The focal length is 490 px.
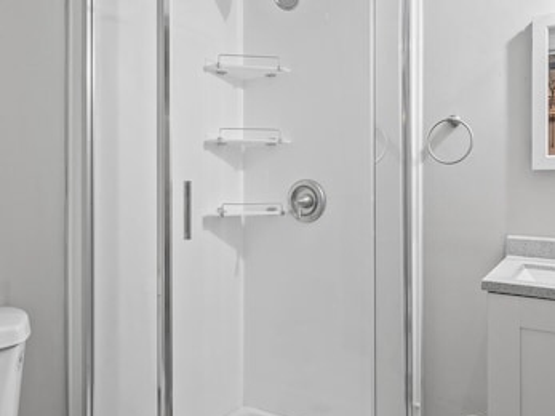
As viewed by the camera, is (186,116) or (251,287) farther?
(251,287)

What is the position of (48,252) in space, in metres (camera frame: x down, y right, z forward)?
(0.14, -0.74, 1.63)

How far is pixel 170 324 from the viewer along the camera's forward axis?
1.52 metres

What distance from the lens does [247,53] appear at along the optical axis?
5.96ft

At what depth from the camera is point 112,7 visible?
1.65 meters

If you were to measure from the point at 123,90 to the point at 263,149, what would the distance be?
21.9 inches

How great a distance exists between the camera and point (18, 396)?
1362mm

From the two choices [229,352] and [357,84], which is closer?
[357,84]

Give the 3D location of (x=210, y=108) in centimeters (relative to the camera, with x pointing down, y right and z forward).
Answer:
(-37, -24, 180)

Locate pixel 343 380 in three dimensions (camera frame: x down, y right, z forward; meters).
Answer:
(0.66, 0.26, 1.90)

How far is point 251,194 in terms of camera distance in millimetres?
1982

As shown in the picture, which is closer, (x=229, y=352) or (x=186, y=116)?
(x=186, y=116)

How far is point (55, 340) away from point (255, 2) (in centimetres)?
138

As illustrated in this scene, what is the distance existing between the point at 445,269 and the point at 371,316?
0.37 m

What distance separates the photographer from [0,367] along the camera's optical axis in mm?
1295

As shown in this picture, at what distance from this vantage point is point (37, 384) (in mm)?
1596

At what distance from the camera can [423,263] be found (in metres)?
1.93

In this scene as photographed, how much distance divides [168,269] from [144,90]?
1.93ft

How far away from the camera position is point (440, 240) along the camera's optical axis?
74.7 inches

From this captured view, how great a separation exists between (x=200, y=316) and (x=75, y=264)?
50 centimetres

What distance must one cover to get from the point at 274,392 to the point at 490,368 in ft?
3.17
